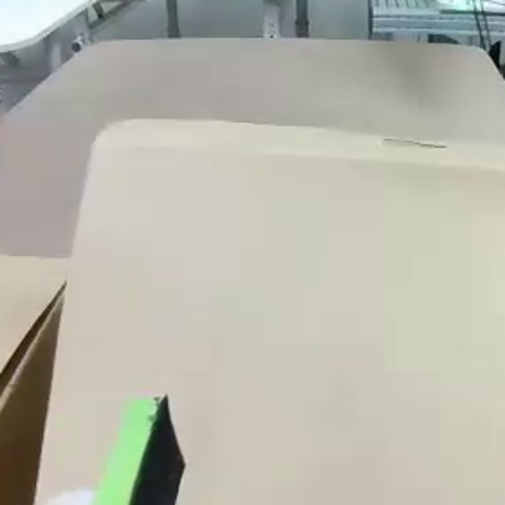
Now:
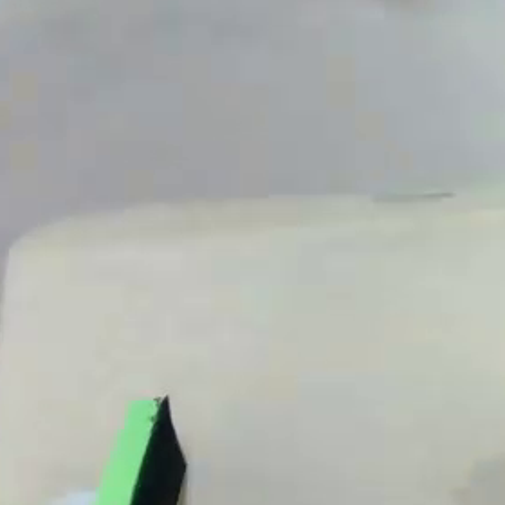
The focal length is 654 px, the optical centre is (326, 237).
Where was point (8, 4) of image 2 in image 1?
[81, 69]
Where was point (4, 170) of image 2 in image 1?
[72, 200]
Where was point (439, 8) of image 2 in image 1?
[456, 114]
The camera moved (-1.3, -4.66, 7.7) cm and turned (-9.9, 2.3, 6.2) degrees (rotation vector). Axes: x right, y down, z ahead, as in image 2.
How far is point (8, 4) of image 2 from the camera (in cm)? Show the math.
Match in image 1: (81, 69)
Lens distortion: too large to triangulate
Depth ≈ 66.7 cm
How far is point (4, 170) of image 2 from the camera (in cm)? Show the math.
Match in image 1: (72, 200)
Lens distortion: too large to triangulate
Depth ≈ 41.8 cm
